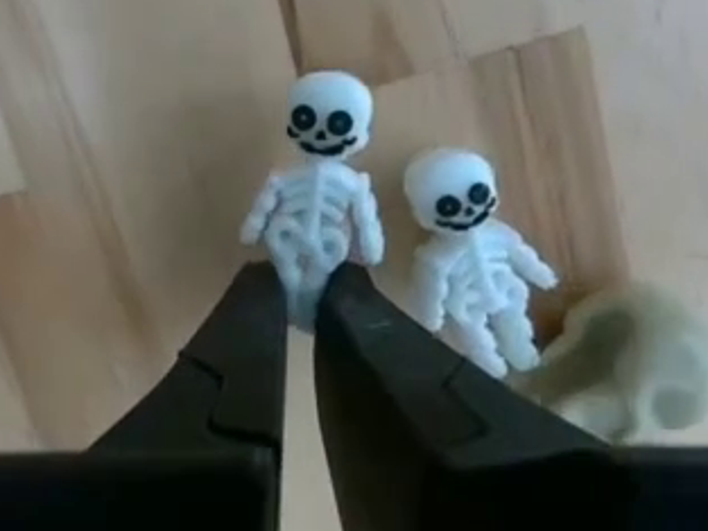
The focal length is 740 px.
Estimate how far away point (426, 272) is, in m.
0.108
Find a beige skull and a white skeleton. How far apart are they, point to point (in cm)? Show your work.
Beige skull: at (641, 360), depth ~ 11.4 cm
White skeleton: at (315, 186), depth ~ 10.7 cm
Gap across the image ~ 5.8 cm
Depth gap = 11.4 - 10.7 = 0.7 cm
Straight-line distance = sqrt(gap across the image**2 + depth gap**2) = sqrt(5.8**2 + 0.7**2) = 5.8 cm
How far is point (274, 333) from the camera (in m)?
0.082
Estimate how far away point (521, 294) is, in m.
0.108
